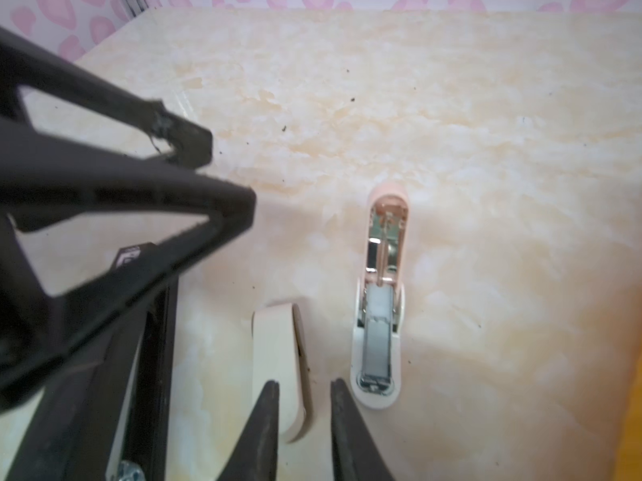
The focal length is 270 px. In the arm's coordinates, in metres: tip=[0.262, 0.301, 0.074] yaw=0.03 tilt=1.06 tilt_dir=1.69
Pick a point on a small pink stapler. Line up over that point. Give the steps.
Small pink stapler: at (378, 333)
Where the gripper would land: (318, 408)
Error right in the image ≈ 0.037 m
Error up in the image ≈ 0.033 m
Image right, in the arm's axes = (cos(yaw), sin(yaw)) = (cos(0.03), sin(0.03)) = (1.000, 0.030)
Image up, in the arm's axes = (-sin(yaw), cos(yaw)) = (-0.030, 1.000)
Move = error right * image right + error up * image up = 0.037 * (1.000, 0.030) + 0.033 * (-0.030, 1.000) = (0.036, 0.034) m
New position = tip + move = (0.262, 0.301) + (0.036, 0.034) = (0.298, 0.335) m
Length of the move = sqrt(0.036^2 + 0.034^2) = 0.050 m
Lined up before the move (within 0.02 m)? 0.050 >= 0.02, so no
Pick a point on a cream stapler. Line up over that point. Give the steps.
Cream stapler: at (280, 358)
Where the gripper would land: (318, 408)
Error right in the image ≈ -0.014 m
Error up in the image ≈ 0.018 m
Image right, in the arm's axes = (cos(yaw), sin(yaw)) = (cos(0.03), sin(0.03)) = (1.000, 0.030)
Image up, in the arm's axes = (-sin(yaw), cos(yaw)) = (-0.030, 1.000)
Move = error right * image right + error up * image up = -0.014 * (1.000, 0.030) + 0.018 * (-0.030, 1.000) = (-0.015, 0.018) m
New position = tip + move = (0.262, 0.301) + (-0.015, 0.018) = (0.247, 0.319) m
Length of the move = sqrt((-0.015)^2 + 0.018^2) = 0.023 m
Lined up before the move (within 0.02 m)? 0.023 >= 0.02, so no
